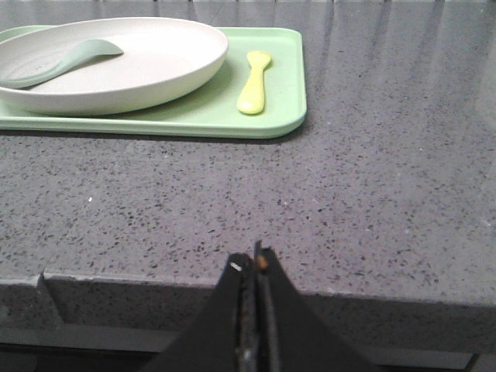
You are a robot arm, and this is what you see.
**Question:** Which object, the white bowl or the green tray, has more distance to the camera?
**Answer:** the white bowl

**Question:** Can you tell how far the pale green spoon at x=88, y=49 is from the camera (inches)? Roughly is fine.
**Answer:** ~16 inches

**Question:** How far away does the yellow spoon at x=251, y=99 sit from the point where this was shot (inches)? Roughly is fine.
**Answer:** ~13 inches

